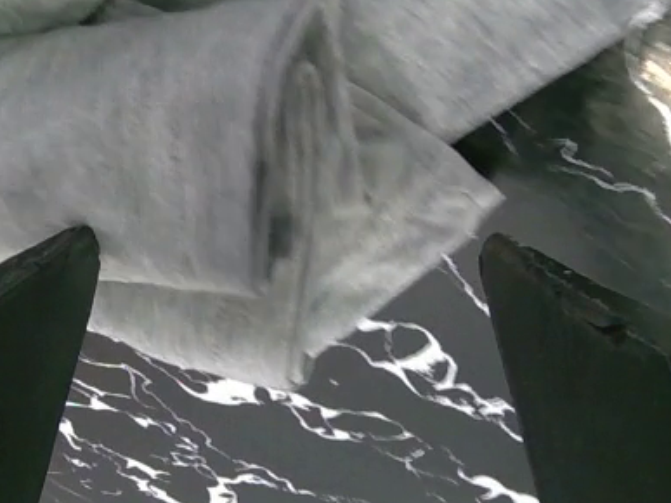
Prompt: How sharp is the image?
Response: Somewhat blurry and grainy

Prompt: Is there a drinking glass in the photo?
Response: No, there is no drinking glass in view.

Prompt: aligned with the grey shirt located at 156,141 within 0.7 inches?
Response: No.

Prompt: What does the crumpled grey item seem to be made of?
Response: Woven fabric

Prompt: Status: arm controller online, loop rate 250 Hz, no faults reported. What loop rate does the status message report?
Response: The reported loop rate is 250 Hz.

